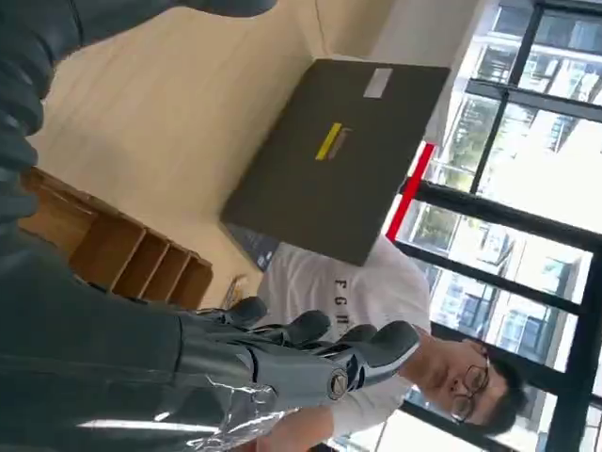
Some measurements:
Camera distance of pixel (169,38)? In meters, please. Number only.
0.400
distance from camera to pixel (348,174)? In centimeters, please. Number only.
56.3
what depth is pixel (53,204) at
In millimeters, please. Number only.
339
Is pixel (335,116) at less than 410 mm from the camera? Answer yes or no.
no
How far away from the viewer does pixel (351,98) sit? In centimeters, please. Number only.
61.6
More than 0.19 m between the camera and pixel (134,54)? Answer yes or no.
yes
